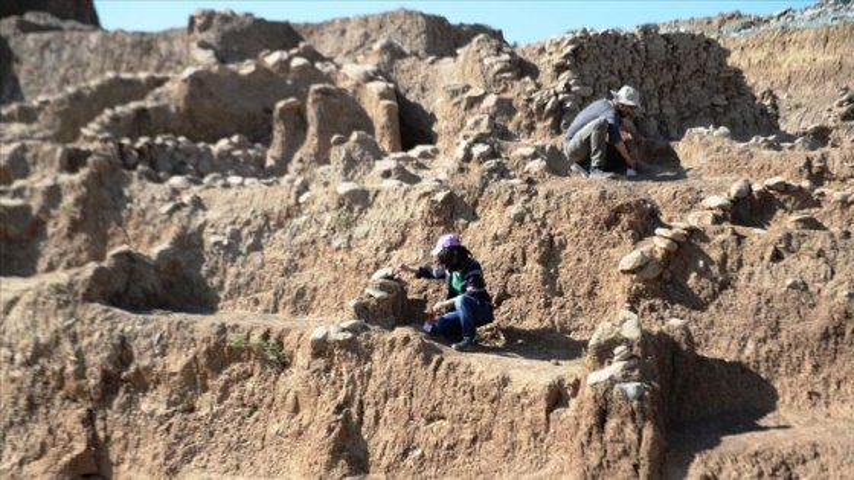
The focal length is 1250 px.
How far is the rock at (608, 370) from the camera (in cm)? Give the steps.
Opposite edges: (586, 382), (637, 361)
Real span ≈ 32.9 cm
Span in the image = √((637 - 586)² + (382 - 361)²) = 55 px
Distance = focal length · real span / span in the image = 1250 · 32.9 / 55 = 747.7 cm
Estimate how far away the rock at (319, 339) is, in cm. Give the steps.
Opposite edges: (319, 326), (319, 354)
Real span ≈ 19.1 cm
Span in the image = 354 - 326 = 28 px
Distance = focal length · real span / span in the image = 1250 · 19.1 / 28 = 852.7 cm
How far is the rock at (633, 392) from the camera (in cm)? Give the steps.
Opposite edges: (615, 389), (648, 387)
Real span ≈ 19.4 cm
Span in the image = √((648 - 615)² + (389 - 387)²) = 33 px
Distance = focal length · real span / span in the image = 1250 · 19.4 / 33 = 734.8 cm
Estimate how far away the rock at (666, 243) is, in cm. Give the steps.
Opposite edges: (652, 239), (677, 248)
Real span ≈ 18.7 cm
Span in the image = √((677 - 652)² + (248 - 239)²) = 27 px
Distance = focal length · real span / span in the image = 1250 · 18.7 / 27 = 865.7 cm
